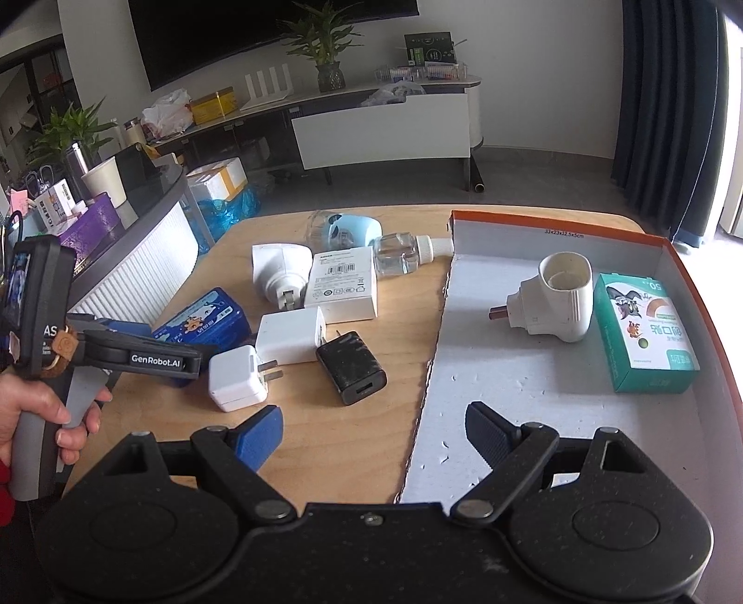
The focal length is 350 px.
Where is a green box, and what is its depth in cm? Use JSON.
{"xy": [648, 351], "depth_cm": 17.8}
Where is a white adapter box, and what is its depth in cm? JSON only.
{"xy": [342, 286], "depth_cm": 28.2}
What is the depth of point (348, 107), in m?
1.036
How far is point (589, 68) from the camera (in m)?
0.931
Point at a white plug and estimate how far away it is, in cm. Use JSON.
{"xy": [238, 376], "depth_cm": 22.4}
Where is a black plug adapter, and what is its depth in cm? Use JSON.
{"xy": [347, 359], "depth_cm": 23.0}
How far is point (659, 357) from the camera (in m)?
0.173
